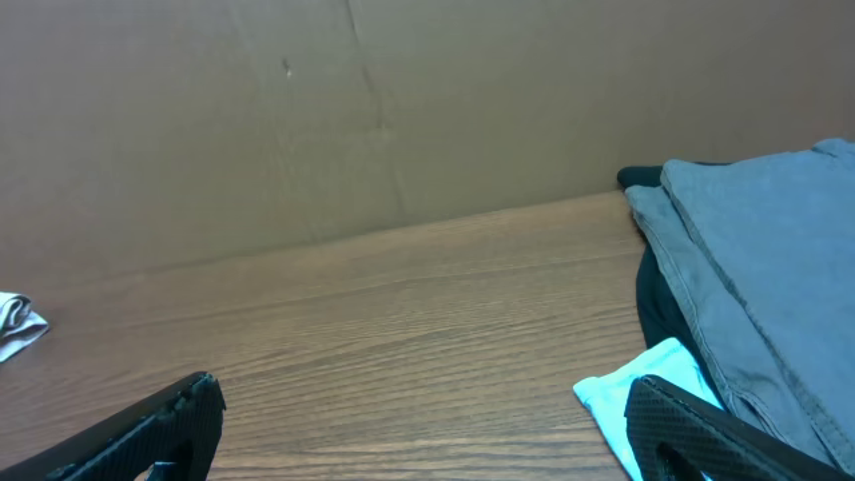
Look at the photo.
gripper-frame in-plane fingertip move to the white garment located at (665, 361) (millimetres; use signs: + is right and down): (170, 134)
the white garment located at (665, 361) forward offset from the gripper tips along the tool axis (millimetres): 170
